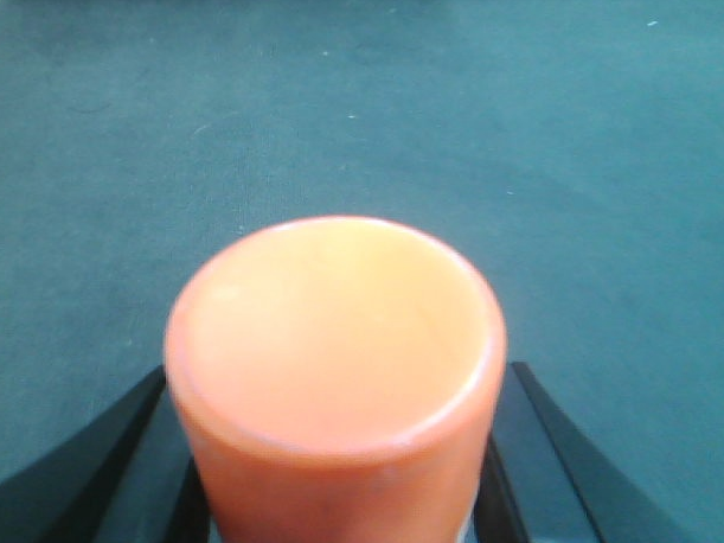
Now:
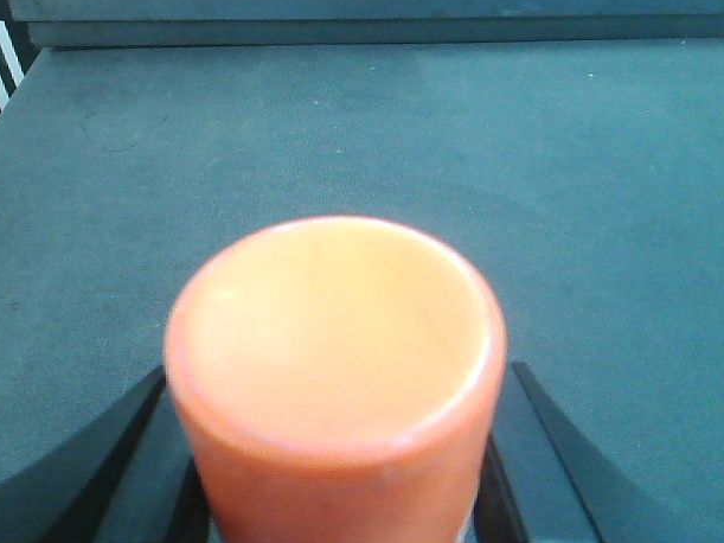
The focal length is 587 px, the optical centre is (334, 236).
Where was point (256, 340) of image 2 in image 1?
moved
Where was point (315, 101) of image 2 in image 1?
[325, 51]
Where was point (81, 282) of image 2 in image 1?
[37, 285]
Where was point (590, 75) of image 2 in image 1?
[653, 23]
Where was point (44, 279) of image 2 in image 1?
out of view
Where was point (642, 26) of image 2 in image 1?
out of view
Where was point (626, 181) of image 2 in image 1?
[697, 161]
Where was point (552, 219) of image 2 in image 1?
[610, 209]
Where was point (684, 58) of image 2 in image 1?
out of view
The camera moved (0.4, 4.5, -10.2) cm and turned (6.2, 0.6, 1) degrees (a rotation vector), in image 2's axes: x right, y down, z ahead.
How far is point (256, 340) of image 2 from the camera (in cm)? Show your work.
Match in image 1: it moved, so can't triangulate
Estimated depth ~ 8.4 cm
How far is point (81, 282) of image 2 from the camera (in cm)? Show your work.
Match in image 1: (37, 285)
Lens distortion: small
With the camera's turn undone = (37, 285) rotated by (-6.2, -0.6, -1) degrees = (26, 356)
Disparity in y = 356 - 282 = 74 px
Pixels from centre = 356 - 236 = 120 px
Depth = (focal length * move down - pixels from centre * move ahead) / disparity = (587 * 4.5 - 120 * (-10.2)) / 74 = (2641.5 - (-1224)) / 74 = 3865.5 / 74 = 52.2 cm
